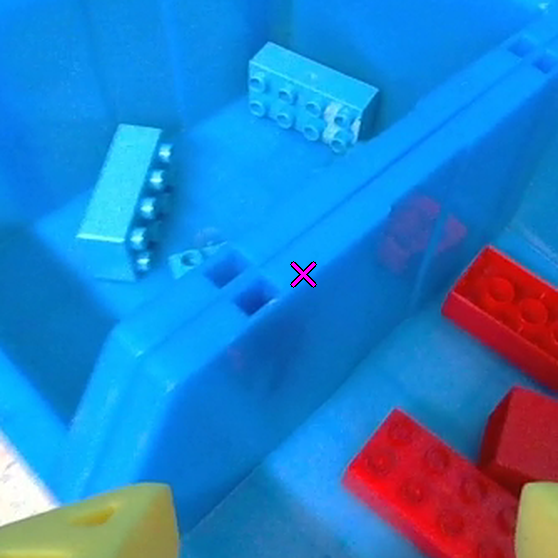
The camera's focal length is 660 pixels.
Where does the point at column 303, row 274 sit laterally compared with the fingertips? 1.0 cm to the left
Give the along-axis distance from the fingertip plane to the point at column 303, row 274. around 8.4 cm
